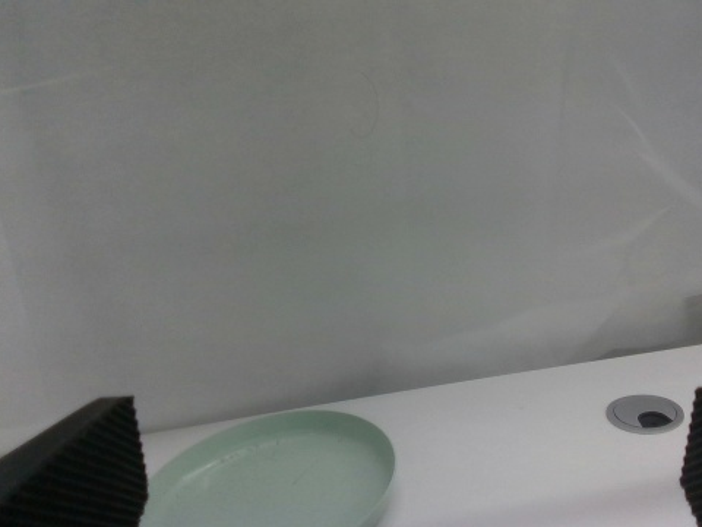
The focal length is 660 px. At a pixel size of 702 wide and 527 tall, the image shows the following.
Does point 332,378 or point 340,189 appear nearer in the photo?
point 340,189

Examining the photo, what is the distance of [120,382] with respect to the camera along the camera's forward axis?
61.4cm

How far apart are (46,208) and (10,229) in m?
0.03

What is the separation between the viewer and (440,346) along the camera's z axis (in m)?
0.63

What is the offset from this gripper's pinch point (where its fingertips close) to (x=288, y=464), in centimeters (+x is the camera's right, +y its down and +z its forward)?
(-6.1, 12.3, 39.6)

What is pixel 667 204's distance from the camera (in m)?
0.61

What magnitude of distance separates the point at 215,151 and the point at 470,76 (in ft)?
0.74

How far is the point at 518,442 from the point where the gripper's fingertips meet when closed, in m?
0.41

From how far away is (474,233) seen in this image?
60.1 centimetres

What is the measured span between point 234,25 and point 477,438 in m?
0.38

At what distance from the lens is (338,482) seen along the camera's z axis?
1.571 ft

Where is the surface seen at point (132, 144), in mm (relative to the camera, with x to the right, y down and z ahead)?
(-181, -99, 560)

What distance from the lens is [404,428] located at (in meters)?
0.54

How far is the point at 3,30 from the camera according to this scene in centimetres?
52.9

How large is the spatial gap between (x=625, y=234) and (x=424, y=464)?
0.986 ft

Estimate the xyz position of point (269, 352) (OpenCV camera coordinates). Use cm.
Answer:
(-7.5, 8.2, 61.7)

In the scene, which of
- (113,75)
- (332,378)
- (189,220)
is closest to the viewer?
(113,75)

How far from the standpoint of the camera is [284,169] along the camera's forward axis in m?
0.57

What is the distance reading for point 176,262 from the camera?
1.932ft

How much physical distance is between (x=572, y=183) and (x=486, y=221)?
8.7 cm

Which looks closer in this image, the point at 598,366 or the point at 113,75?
the point at 113,75

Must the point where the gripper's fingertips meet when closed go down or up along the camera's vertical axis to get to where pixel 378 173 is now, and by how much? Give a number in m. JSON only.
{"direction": "up", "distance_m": 0.111}

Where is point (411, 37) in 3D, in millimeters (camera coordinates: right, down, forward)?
(50, -187, 547)

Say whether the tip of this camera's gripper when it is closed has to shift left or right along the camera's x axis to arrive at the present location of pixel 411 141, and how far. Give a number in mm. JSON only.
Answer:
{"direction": "right", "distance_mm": 40}

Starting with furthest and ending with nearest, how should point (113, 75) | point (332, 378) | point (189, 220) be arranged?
point (332, 378)
point (189, 220)
point (113, 75)

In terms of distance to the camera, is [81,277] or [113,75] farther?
[81,277]

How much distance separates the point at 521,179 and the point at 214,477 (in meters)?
0.36
